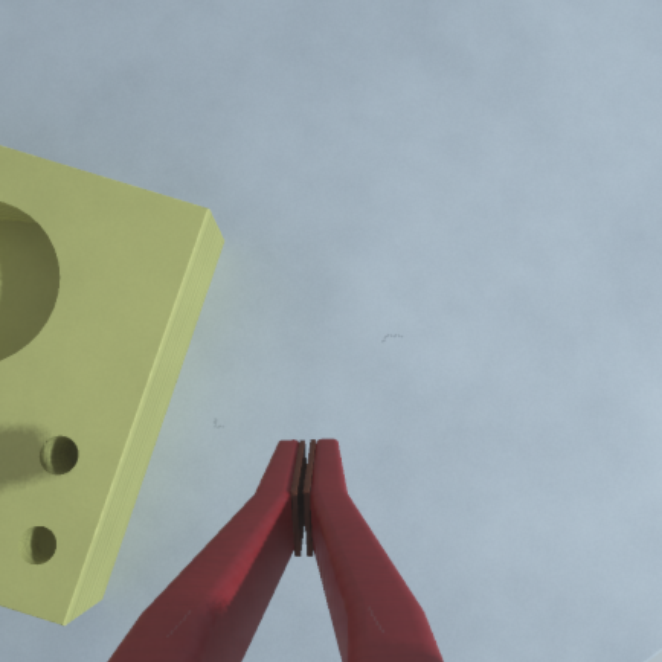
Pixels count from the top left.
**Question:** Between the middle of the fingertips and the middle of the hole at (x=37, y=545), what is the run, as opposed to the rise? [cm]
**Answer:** 8 centimeters

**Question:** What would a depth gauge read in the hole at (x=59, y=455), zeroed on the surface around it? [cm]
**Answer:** 2 centimeters

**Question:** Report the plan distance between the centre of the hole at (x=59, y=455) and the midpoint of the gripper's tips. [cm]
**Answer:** 8 centimeters

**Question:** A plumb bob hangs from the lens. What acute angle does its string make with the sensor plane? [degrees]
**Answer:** 80 degrees

